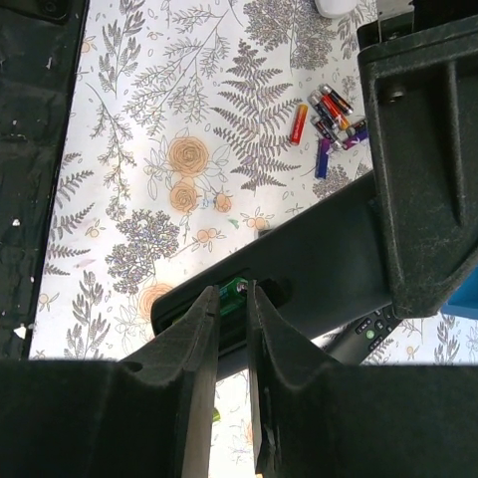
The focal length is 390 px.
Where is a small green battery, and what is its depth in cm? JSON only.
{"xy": [234, 291], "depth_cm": 15.5}
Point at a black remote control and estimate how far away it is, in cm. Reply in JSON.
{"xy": [361, 338], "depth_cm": 41.7}
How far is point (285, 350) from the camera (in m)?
0.085
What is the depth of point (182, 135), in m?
0.385
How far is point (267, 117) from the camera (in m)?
0.409
